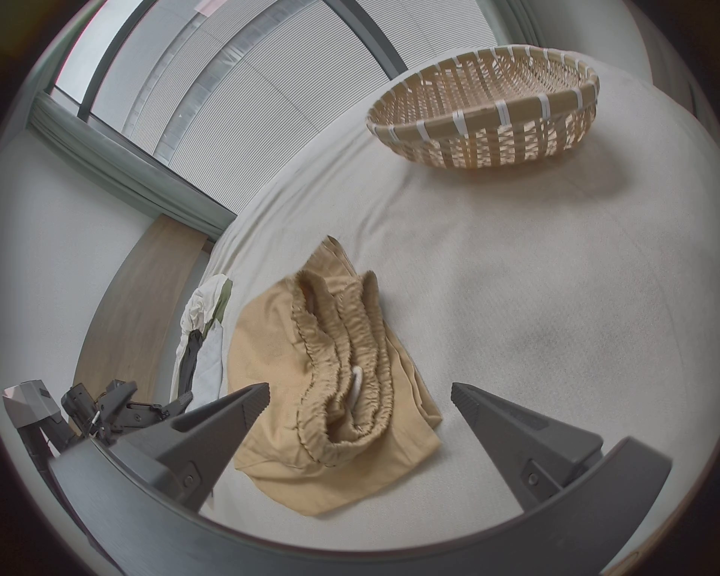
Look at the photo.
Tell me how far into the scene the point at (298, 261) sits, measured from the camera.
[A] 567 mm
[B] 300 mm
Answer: B
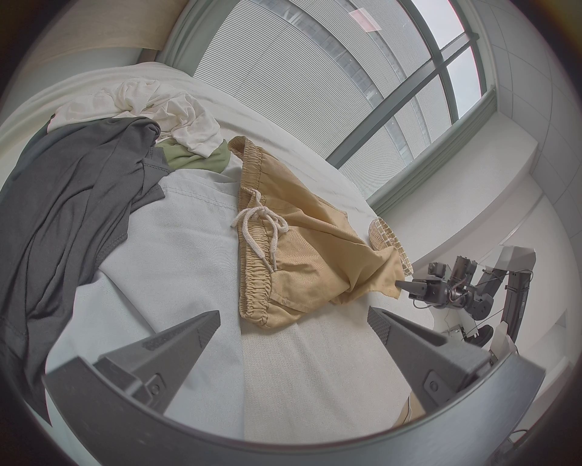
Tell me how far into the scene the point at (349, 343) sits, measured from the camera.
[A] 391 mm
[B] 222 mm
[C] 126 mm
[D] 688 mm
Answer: B
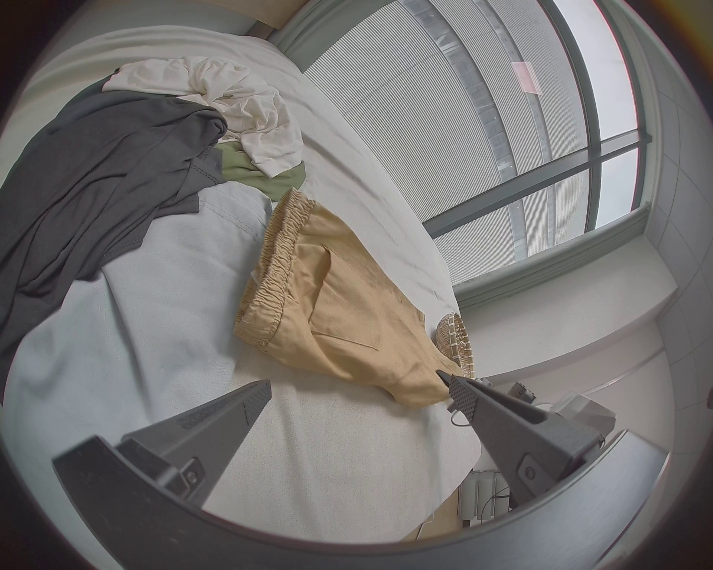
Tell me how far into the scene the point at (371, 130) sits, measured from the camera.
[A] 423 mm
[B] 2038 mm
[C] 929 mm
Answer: C
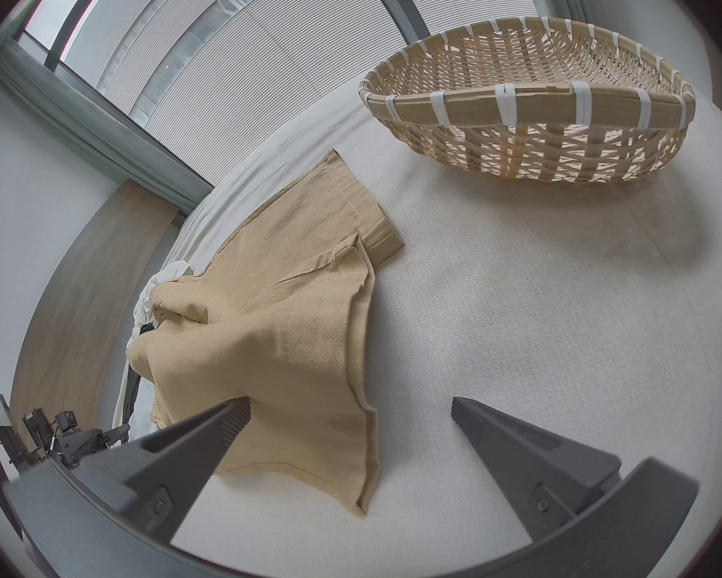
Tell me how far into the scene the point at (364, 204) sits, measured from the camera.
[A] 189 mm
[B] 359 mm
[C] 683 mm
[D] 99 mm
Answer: A
